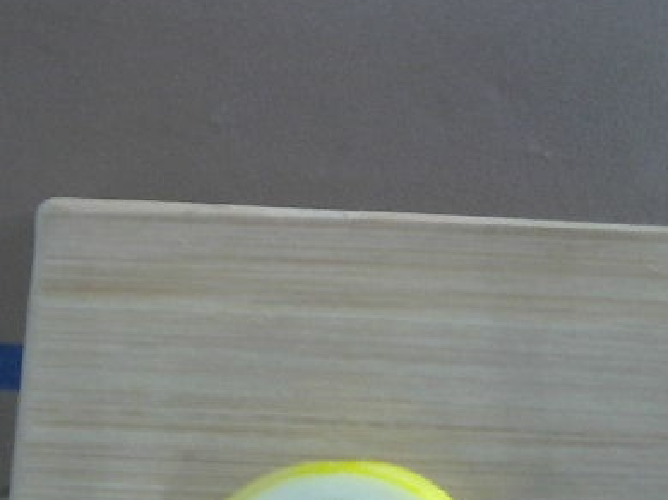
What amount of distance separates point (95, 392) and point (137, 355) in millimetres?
11

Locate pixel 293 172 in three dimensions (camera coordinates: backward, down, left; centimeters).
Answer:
(-18.3, -1.8, 0.9)

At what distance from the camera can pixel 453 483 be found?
0.164 m

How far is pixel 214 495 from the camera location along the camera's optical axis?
160 mm

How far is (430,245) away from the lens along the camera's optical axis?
0.167 meters

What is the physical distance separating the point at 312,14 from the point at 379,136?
0.109 ft

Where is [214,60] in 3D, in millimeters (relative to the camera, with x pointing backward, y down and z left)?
(-183, -45, 28)

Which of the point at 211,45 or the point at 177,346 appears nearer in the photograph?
the point at 177,346

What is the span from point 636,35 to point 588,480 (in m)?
0.103

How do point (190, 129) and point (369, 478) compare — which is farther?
point (190, 129)

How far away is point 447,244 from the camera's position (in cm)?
16.7

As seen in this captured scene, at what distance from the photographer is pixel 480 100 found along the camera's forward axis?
0.617ft

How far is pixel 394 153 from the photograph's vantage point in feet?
0.609

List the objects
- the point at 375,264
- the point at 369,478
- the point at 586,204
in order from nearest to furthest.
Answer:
the point at 369,478 → the point at 375,264 → the point at 586,204

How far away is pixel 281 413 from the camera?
0.532ft

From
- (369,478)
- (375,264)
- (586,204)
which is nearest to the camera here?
(369,478)

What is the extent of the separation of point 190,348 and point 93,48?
7.6 centimetres

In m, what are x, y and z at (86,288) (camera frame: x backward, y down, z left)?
(-0.160, 0.008, 0.051)

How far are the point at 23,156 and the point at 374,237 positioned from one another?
83 millimetres

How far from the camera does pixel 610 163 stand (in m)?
0.190

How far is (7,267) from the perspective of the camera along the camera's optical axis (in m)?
0.176

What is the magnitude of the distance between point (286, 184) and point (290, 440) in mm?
57

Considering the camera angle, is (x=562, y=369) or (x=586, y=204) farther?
(x=586, y=204)
